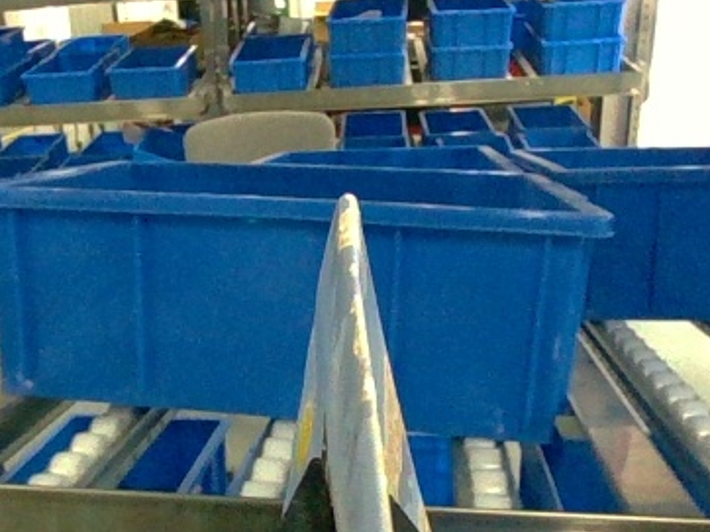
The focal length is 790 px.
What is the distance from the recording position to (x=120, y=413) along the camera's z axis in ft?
2.146

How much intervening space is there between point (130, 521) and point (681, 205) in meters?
0.652

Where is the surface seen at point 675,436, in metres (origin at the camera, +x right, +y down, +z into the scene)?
(0.253, 0.137, 0.649)

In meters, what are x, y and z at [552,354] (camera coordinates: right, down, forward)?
(0.137, 0.063, 0.568)

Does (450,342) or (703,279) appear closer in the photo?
(450,342)

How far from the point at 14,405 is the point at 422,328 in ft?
1.181

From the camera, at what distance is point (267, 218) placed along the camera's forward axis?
22.18 inches

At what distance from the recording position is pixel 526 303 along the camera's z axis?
562 millimetres

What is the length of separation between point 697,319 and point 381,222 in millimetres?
496

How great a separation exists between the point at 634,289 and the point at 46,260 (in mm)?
612

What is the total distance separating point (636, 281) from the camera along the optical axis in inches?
34.59

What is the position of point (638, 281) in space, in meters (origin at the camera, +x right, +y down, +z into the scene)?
(0.300, 0.018, 0.879)

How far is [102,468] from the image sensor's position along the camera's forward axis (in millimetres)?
576

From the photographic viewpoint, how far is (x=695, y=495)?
0.582m

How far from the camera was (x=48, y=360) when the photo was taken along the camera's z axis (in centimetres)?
61.4

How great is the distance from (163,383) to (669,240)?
1.834ft

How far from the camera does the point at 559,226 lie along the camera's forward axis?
0.541 meters

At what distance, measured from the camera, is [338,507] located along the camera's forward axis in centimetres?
8.1

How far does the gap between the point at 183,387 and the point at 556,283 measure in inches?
11.38
